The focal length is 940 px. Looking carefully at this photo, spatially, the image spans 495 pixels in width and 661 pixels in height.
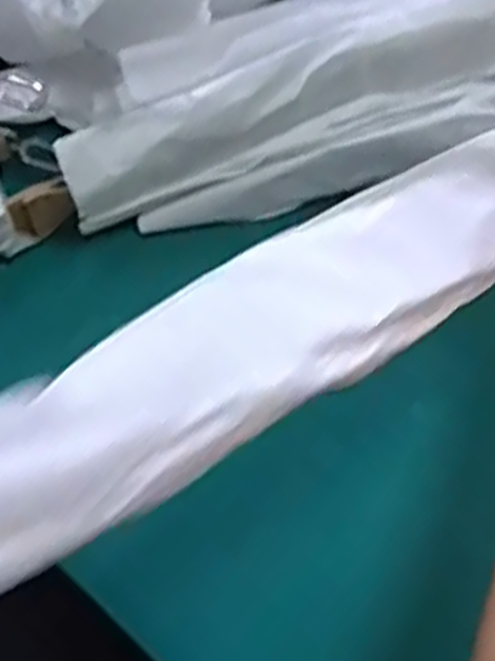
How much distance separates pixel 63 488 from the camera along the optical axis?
192mm

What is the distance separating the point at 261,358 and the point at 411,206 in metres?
0.07

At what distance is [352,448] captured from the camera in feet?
1.54

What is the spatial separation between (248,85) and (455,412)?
189mm

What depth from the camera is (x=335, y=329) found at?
0.24 metres

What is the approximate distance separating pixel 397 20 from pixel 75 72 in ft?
0.61

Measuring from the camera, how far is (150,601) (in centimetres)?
44.8

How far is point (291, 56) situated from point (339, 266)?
235 millimetres

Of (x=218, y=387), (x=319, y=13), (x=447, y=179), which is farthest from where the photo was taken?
(x=319, y=13)

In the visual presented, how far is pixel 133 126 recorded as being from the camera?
45.3 cm

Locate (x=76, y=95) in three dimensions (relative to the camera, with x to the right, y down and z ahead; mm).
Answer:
(-97, -133, 522)

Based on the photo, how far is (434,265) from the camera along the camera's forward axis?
263mm

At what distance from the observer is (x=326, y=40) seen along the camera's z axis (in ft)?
1.48

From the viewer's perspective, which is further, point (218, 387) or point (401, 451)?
point (401, 451)

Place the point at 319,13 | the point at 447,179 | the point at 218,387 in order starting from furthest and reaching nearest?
the point at 319,13
the point at 447,179
the point at 218,387

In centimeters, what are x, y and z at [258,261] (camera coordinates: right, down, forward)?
(0.3, -1.8, 24.1)

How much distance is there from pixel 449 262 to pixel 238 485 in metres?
0.23

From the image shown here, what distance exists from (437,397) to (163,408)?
0.29m

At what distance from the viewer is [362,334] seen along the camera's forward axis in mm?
244

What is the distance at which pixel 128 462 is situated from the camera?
200mm

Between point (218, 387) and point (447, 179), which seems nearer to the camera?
point (218, 387)

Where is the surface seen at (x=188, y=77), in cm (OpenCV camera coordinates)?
(-2.9, -12.3, 44.8)
